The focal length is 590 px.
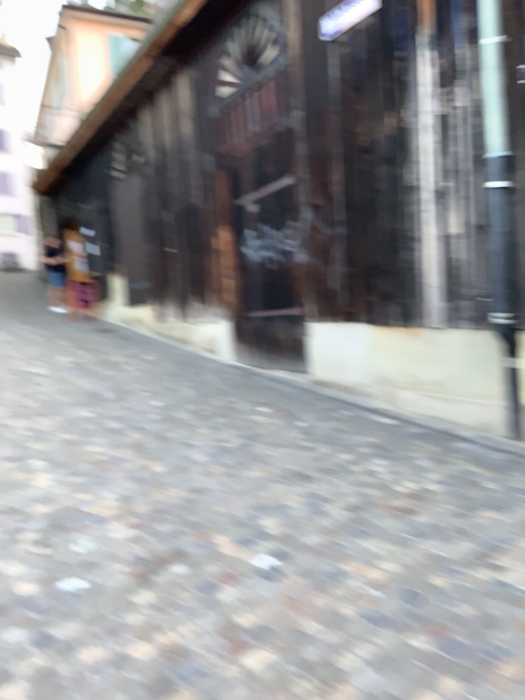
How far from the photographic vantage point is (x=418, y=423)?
489 centimetres

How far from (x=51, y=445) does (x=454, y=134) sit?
3.80m

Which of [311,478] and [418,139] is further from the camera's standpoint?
[418,139]

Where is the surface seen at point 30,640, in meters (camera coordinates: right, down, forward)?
(-0.86, 1.10, 2.18)

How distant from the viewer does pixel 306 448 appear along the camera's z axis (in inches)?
169

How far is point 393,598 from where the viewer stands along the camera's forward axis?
236 centimetres

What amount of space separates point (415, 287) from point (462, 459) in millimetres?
1538

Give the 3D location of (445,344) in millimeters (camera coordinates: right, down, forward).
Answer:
(1457, 18, 4656)

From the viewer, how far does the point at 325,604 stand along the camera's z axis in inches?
92.0

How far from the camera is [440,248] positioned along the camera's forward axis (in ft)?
15.0

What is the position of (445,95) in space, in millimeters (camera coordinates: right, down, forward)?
(1381, -1848, 4414)

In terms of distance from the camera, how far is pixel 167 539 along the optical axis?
117 inches

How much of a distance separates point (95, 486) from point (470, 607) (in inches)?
90.6

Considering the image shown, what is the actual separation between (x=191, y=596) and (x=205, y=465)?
1583 mm

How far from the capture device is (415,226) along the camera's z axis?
4.79 metres

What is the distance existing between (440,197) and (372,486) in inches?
92.3

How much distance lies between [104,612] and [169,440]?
88.0 inches

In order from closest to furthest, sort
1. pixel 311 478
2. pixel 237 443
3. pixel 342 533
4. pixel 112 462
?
pixel 342 533 < pixel 311 478 < pixel 112 462 < pixel 237 443

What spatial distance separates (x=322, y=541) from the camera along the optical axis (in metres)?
2.86

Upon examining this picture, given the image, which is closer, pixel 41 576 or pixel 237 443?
pixel 41 576

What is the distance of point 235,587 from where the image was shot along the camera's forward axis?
2490 mm

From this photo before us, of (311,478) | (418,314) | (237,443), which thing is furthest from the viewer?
(418,314)

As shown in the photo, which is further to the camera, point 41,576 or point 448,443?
point 448,443
